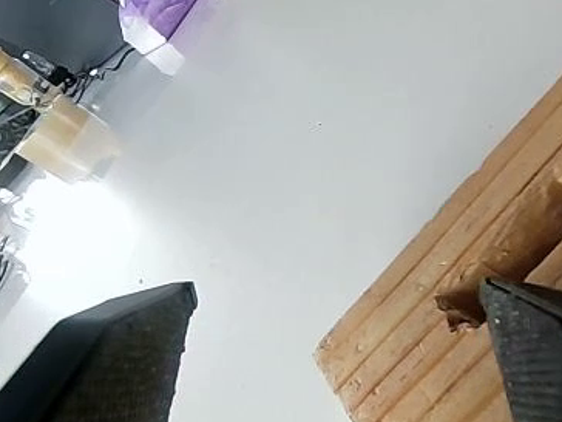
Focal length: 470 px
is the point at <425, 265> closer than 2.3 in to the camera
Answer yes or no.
No
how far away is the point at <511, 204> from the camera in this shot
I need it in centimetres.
10.5 cm
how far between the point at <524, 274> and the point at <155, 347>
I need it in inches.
3.2 in
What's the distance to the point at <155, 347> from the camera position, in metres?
0.084 m
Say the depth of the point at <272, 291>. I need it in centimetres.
17.7 cm
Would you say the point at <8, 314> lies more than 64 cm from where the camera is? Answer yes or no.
No
